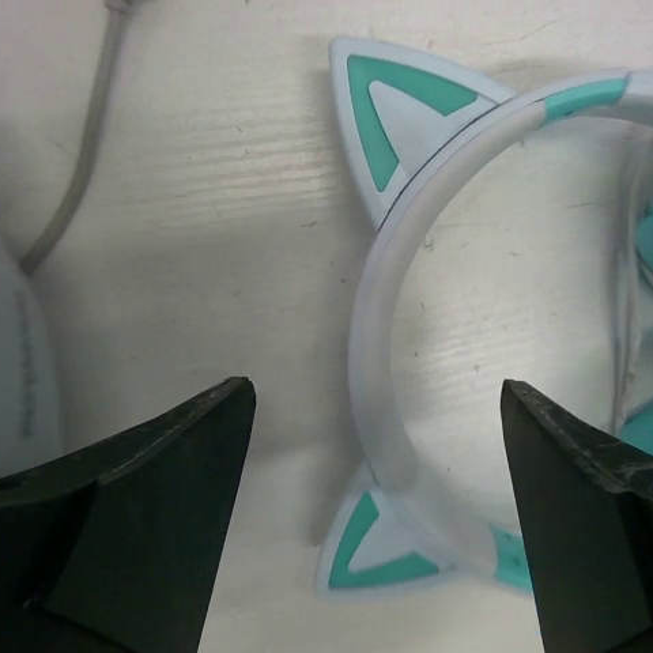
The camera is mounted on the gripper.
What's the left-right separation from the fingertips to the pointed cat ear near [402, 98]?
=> right by 0.7 cm
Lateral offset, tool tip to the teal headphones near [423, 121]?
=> right by 1.3 cm
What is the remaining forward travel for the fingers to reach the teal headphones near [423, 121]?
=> 5.9 cm
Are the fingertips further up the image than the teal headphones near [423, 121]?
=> no
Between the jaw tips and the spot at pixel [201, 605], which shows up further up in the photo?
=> the jaw tips
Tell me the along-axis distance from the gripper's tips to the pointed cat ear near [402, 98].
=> 6.3 cm
